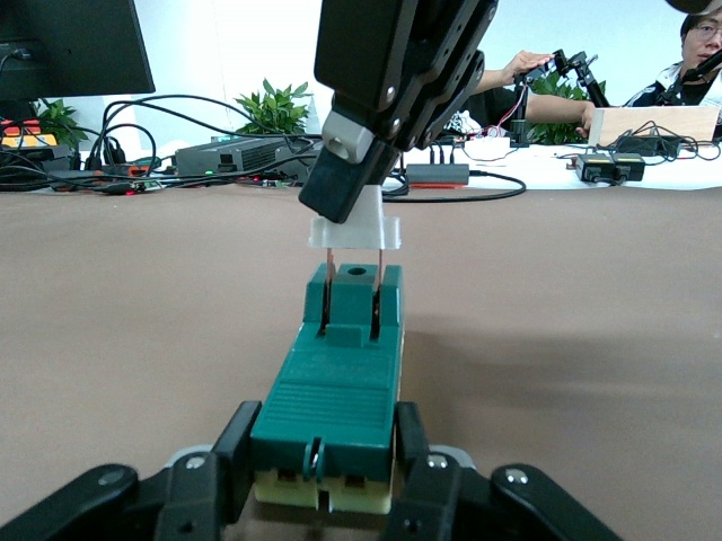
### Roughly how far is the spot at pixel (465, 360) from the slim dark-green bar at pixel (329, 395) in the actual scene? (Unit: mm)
94 millimetres

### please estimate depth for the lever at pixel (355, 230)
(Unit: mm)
183 millimetres

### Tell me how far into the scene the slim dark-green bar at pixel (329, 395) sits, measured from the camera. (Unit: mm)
149 millimetres

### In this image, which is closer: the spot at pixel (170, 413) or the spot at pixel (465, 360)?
The spot at pixel (170, 413)

